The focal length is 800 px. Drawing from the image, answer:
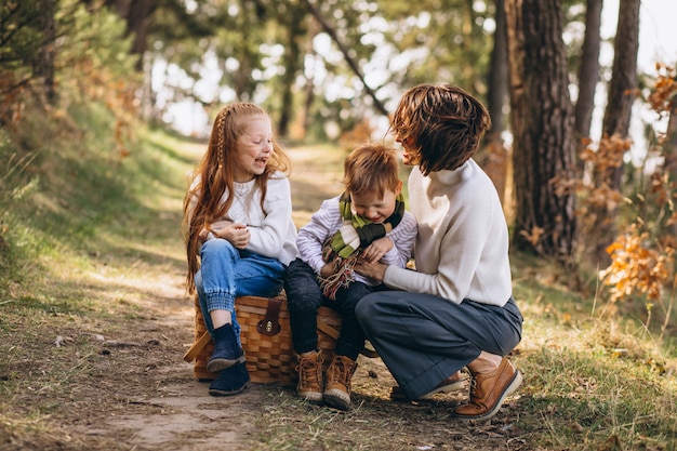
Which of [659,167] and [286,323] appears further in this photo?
[659,167]

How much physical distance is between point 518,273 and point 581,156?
126cm

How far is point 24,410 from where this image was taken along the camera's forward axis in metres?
3.17

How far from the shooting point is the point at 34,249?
19.1ft

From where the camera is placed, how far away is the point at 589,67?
9.80 metres

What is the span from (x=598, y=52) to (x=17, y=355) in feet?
26.8

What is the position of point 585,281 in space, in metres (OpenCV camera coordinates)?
(2.34, 0.53, 7.57)

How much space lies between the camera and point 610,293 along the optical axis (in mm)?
7559

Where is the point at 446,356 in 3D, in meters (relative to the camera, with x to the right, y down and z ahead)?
(0.50, 0.61, 3.75)

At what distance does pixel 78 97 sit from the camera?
473 inches

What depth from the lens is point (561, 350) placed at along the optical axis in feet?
16.0

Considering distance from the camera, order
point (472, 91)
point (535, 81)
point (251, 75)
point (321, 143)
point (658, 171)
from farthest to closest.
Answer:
point (251, 75)
point (321, 143)
point (472, 91)
point (535, 81)
point (658, 171)

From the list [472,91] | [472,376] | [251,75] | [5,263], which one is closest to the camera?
[472,376]

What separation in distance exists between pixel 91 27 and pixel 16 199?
600 cm

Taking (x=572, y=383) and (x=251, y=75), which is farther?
(x=251, y=75)

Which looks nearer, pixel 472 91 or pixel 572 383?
pixel 572 383

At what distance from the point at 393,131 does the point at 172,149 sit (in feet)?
47.4

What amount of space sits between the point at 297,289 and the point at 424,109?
104 cm

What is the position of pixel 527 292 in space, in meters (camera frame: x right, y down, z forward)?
(1.58, 0.56, 6.68)

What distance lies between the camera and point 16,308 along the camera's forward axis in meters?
4.65

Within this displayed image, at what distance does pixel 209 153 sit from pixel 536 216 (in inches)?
191

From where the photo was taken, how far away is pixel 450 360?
3.74m

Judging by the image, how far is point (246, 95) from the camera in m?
33.9
